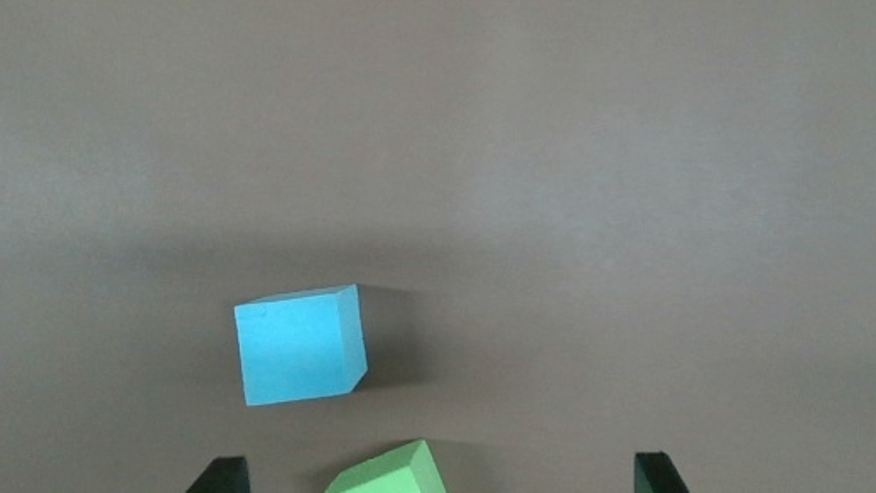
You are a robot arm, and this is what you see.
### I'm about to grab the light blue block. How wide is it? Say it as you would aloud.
Three inches.

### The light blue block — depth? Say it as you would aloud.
Fifteen inches.

